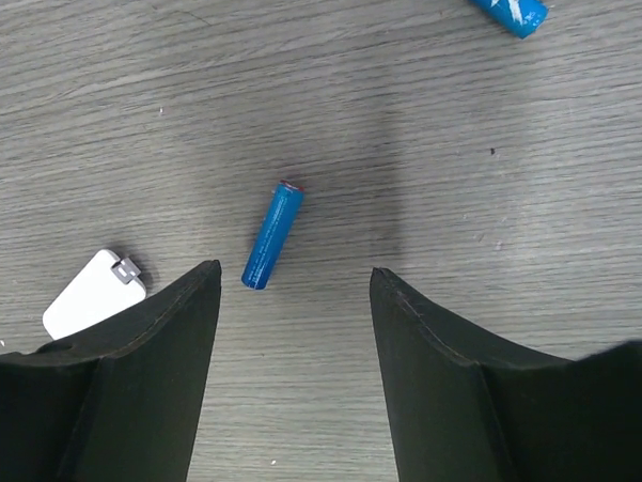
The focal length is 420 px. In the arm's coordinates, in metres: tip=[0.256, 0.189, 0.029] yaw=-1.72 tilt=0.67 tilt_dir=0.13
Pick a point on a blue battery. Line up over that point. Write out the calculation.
Blue battery: at (286, 199)
Going straight down, the gripper lands at: (302, 262)
Gap right in the image ≈ -0.003 m
Gap up in the image ≈ 0.027 m
Image right, in the arm's axes = (cos(yaw), sin(yaw)) = (cos(-1.72), sin(-1.72)) = (-0.149, -0.989)
Image up, in the arm's axes = (-sin(yaw), cos(yaw)) = (0.989, -0.149)
Move = gap right · image right + gap up · image up = -0.003 · (-0.149, -0.989) + 0.027 · (0.989, -0.149) = (0.027, -0.001) m
New position = tip + move = (0.256, 0.189) + (0.027, -0.001) = (0.283, 0.188) m
Distance to move = √(0.027² + (-0.001)²) = 0.027 m
Lined up already (within 0.02 m)? 0.027 ≥ 0.02, so no
